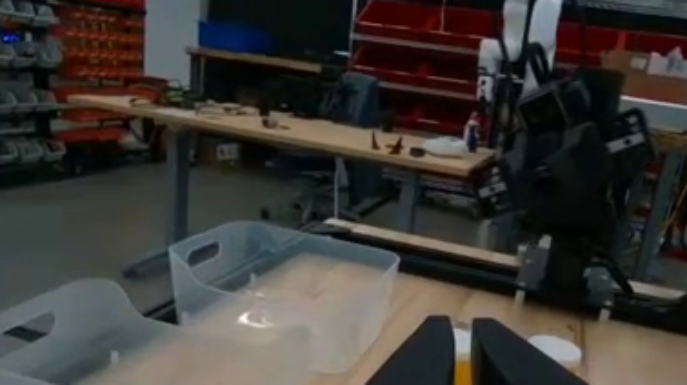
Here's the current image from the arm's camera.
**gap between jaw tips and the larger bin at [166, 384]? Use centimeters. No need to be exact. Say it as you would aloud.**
Forty-three centimetres.

